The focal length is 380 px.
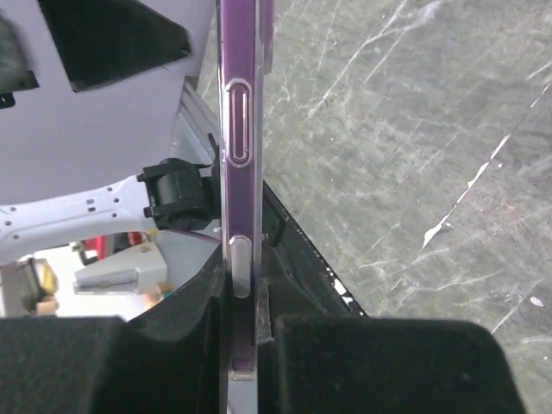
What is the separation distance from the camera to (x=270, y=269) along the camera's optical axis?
0.112 metres

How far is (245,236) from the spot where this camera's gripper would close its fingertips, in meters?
0.050

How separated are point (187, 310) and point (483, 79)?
0.932ft

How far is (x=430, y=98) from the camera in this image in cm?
31.1

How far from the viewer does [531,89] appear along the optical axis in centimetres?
25.2

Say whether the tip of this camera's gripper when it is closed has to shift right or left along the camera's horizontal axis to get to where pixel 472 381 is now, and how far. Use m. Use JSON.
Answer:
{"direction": "right", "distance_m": 0.027}

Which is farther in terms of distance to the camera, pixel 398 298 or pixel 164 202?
pixel 164 202

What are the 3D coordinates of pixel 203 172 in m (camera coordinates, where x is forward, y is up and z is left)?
(0.596, 0.056, 0.116)

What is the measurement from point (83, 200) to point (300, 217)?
26.3cm

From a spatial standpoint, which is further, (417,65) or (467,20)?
(417,65)

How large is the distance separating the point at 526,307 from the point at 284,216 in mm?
284

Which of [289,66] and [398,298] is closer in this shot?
[398,298]

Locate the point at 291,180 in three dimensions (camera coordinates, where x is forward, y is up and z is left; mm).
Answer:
(474, 33, -18)

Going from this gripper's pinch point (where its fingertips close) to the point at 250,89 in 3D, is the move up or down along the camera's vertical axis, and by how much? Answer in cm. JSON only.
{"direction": "up", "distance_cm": 4.5}

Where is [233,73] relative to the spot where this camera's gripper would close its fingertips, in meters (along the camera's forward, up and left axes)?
(-0.064, 0.048, -0.001)

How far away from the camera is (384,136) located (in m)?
0.352

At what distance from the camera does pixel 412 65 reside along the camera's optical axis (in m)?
0.322

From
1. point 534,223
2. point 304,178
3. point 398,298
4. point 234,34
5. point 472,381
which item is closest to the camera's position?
point 472,381

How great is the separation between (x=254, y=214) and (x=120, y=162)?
731mm

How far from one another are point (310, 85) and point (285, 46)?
0.232ft

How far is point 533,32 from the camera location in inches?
9.81

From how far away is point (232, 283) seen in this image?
0.336 feet

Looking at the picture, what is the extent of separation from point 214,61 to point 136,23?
46.8cm

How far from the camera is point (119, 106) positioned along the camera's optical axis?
2.226 feet

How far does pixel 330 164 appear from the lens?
41.3cm

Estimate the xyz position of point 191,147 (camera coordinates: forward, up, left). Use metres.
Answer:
(0.708, 0.114, 0.163)

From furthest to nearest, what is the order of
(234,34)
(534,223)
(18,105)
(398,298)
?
(18,105), (398,298), (534,223), (234,34)
